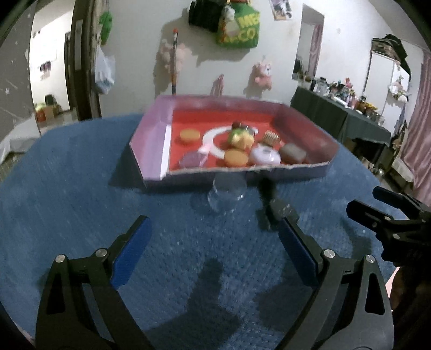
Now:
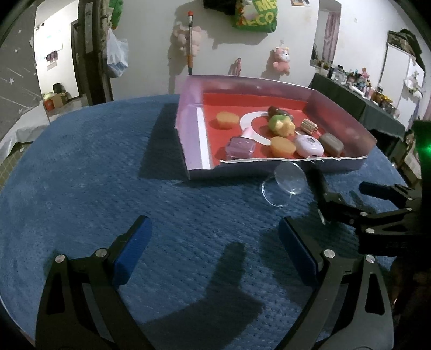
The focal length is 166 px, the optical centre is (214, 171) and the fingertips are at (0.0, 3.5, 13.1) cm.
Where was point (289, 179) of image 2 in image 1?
[236, 188]
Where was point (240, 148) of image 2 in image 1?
[192, 160]
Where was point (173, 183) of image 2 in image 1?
[134, 191]
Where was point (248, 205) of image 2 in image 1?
[194, 210]
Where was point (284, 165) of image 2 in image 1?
[223, 174]
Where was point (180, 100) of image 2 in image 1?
[143, 120]
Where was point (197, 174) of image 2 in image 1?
[150, 183]
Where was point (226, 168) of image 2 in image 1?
[172, 178]
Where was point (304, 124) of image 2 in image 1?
[266, 136]
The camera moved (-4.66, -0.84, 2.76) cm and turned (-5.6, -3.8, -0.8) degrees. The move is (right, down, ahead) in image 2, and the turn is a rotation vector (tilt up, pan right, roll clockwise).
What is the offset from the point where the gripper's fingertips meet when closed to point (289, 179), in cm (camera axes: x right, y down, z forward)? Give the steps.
In image 1: (236, 188)
Lens distortion: too large to triangulate
Estimated depth ≈ 15.0 cm
Right of the camera ≈ 7.4 cm
Down from the camera ≈ 0.8 cm
Offset = (right, down, depth) − fingertips = (7.4, 0.8, 15.0) − (0.0, 3.5, 13.1) = (7.4, -2.7, 1.9) cm
Between the fingers? no
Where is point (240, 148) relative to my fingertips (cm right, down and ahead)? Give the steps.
In image 1: (192, 160)
Lens distortion: small
Corrected for the turn = (192, 160) rotated by (5.6, 3.8, 0.8) degrees = (203, 143)
Shift in x = 203 − 240 = -37 px
Pixels from centre = 203 − 214 = -11 px
Depth = (focal length × move right − pixels from centre × move ahead) / shift = (166 × (-4.66) − (-11) × 2.76) / (-37) = (-773.56 − (-30.36)) / (-37) = -743.2 / (-37) = 20.1 cm
Right of the camera = (x − centre x) × depth / focal length = (240 − 214) × 20.1 / 166 = 3.1 cm
Down from the camera = (y − centre y) × depth / focal length = (148 − 171) × 20.1 / 166 = -2.8 cm
Offset = (right, down, depth) − fingertips = (3.1, -2.8, 20.1) − (0.0, 3.5, 13.1) = (3.1, -6.3, 7.0) cm
Between the fingers? no
